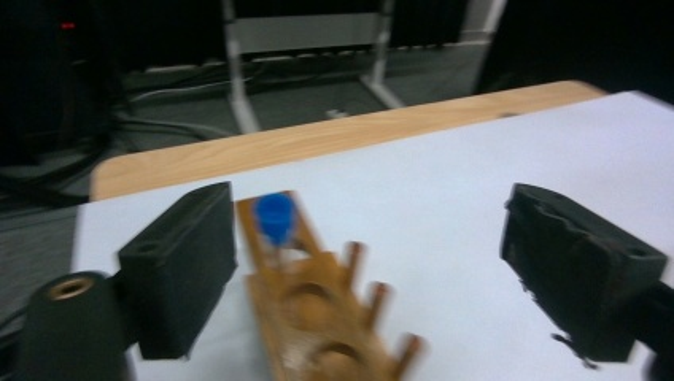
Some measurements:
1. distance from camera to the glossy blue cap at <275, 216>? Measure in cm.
About 14.1 cm.
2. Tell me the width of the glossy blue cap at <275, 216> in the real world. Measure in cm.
About 1.6 cm.
